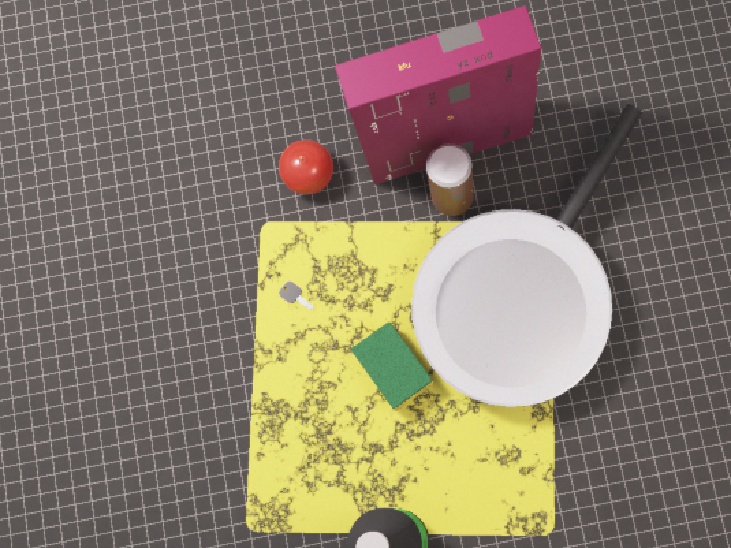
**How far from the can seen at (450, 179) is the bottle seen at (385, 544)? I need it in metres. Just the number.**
0.4

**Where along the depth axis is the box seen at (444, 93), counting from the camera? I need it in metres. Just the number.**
1.2

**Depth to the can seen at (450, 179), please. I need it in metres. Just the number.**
1.3

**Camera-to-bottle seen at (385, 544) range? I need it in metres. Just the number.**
1.1

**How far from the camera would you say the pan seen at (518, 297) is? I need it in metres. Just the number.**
1.4

